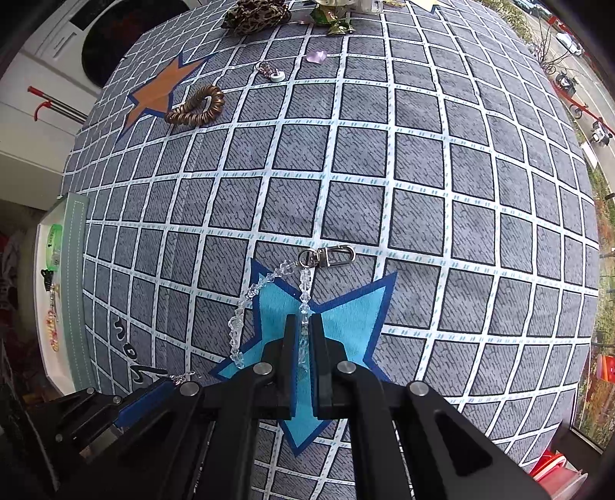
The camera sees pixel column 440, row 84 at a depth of 126 mm.
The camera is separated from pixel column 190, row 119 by 159 mm.
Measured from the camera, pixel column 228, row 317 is 149 mm away.
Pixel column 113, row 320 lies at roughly 179 mm from the camera.
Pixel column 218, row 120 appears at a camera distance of 165 mm.
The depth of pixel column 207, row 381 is 150 mm.
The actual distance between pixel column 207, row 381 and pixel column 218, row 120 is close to 208 mm.
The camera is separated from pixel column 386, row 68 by 137 mm.
